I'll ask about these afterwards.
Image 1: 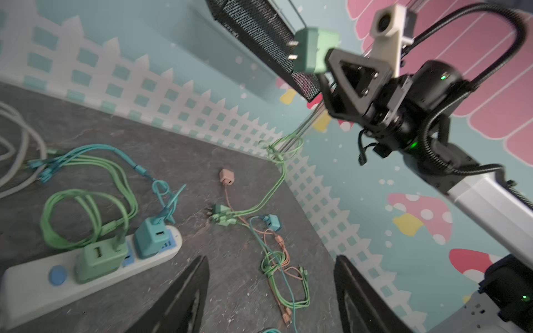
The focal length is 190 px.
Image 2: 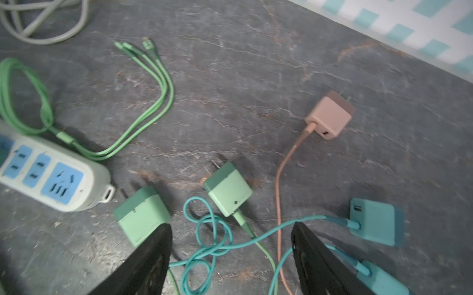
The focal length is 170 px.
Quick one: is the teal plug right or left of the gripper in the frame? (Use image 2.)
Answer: right
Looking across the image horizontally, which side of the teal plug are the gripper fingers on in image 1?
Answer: right
